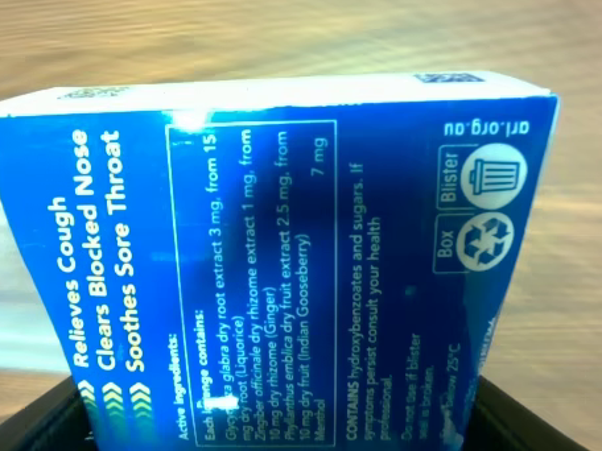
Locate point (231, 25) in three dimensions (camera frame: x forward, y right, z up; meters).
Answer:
(0.301, -0.050, 0.143)

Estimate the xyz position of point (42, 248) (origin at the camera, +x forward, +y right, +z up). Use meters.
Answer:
(0.061, -0.039, -0.003)

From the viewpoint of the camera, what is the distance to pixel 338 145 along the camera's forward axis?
56mm

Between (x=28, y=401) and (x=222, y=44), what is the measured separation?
1.047 ft

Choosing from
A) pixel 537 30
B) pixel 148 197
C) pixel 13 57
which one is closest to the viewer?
pixel 148 197

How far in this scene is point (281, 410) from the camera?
0.239ft

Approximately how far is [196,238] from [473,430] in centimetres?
5.7

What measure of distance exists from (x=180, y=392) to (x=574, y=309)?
0.947 ft

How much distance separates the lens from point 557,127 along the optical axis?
0.280 m

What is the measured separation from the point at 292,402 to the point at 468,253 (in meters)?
0.037

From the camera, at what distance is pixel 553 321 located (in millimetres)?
284

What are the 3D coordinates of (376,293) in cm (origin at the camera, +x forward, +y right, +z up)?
(6.5, 1.1, -1.0)

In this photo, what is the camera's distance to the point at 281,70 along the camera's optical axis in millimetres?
298

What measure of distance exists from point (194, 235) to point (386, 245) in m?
0.027

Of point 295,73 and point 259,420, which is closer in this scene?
point 259,420

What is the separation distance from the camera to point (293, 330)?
67 millimetres

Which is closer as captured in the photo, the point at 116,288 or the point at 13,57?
the point at 116,288

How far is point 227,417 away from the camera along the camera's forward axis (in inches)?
2.87

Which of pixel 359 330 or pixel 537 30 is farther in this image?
pixel 537 30

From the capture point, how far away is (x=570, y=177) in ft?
0.921

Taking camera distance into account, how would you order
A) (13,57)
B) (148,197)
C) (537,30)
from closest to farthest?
(148,197)
(537,30)
(13,57)

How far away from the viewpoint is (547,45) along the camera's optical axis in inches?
11.01

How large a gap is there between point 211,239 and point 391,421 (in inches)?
1.72
